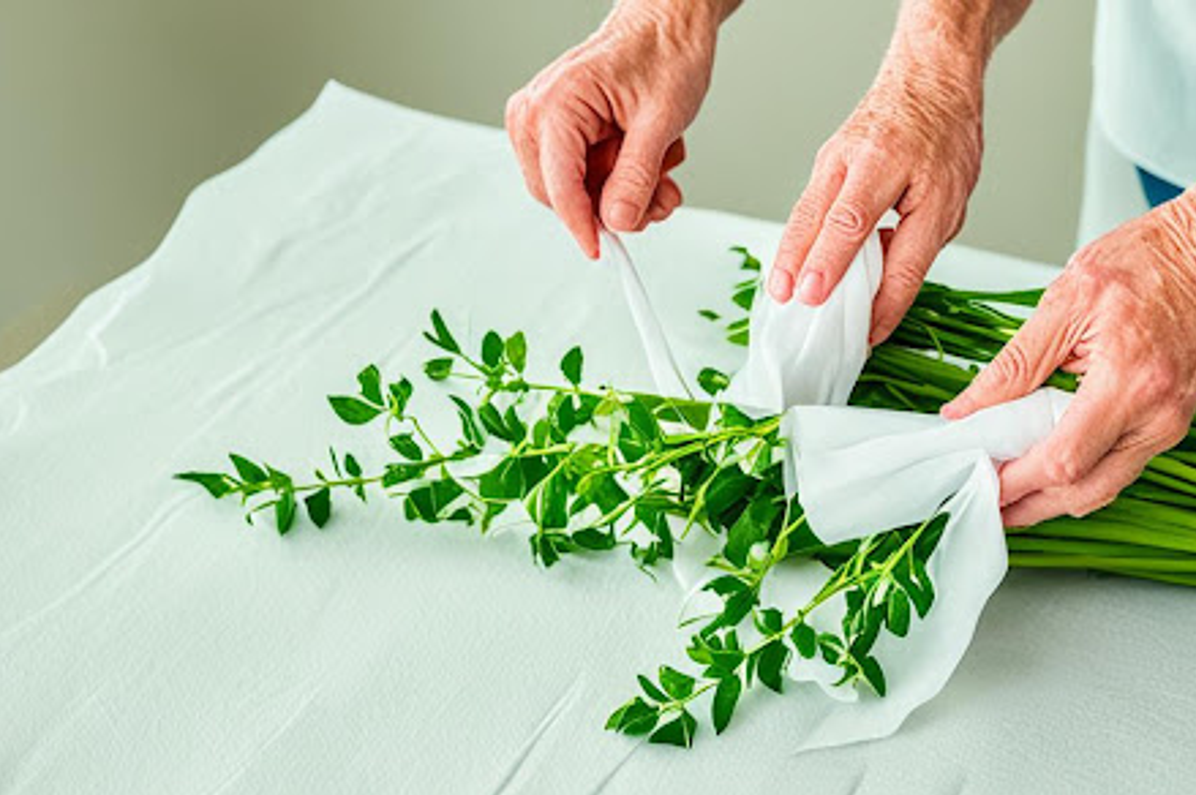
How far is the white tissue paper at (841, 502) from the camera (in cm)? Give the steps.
Endpoints: (873, 236), (873, 741)
Actual span: about 29.2 cm
Span in pixels = 741 - 236 = 505 px
Focal length: about 1810 px
Depth = focal length * actual span / span in pixels = 1810 * 29.2 / 505 = 104.7 cm
